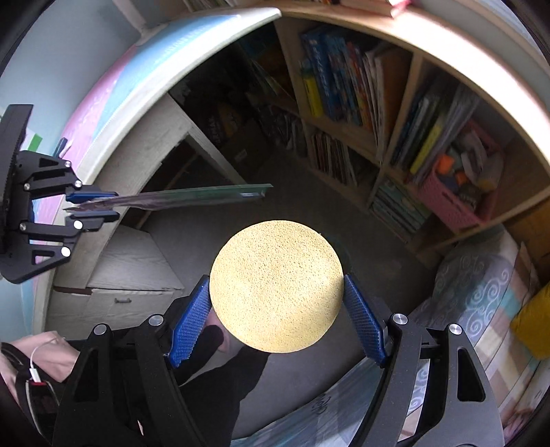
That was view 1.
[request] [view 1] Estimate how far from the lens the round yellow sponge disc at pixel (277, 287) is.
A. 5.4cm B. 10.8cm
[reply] B
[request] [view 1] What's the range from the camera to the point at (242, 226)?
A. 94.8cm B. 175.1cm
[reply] A
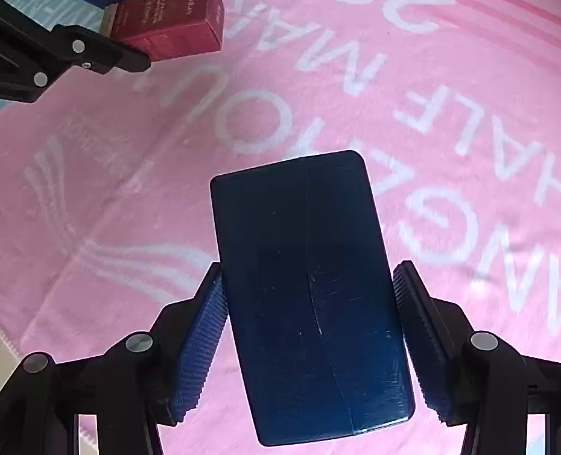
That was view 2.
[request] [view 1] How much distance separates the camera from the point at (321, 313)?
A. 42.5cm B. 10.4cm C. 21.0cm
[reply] B
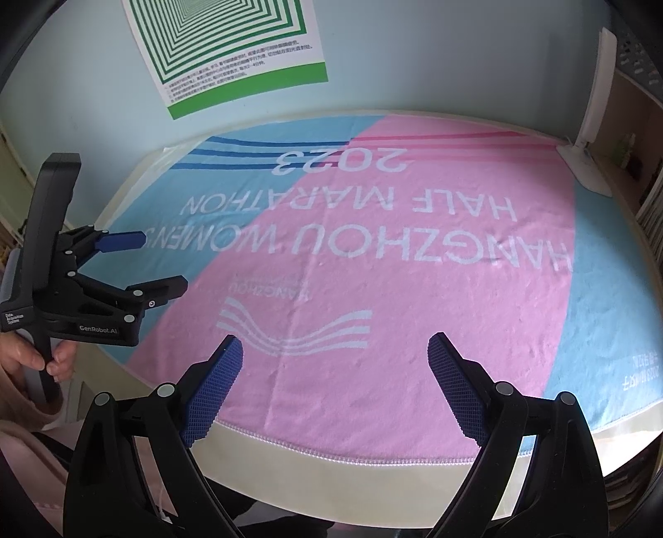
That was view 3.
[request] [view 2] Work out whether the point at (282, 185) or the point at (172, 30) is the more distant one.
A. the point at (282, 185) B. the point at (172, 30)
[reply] B
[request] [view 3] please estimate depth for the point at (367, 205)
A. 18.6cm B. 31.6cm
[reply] B
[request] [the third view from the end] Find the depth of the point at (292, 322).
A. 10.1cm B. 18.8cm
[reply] A
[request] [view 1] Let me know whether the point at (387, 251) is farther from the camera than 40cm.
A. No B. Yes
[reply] B
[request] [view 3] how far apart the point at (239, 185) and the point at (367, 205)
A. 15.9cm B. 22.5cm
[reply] B
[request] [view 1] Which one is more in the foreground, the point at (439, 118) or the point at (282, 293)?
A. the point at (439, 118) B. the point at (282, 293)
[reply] B
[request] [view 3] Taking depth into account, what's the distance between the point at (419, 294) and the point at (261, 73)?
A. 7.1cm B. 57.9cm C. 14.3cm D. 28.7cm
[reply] B
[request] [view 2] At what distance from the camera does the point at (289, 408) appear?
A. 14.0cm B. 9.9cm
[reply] B
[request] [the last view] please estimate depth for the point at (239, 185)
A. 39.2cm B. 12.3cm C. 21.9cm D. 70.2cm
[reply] A
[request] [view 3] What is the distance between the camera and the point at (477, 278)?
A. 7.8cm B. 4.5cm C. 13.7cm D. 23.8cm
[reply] D
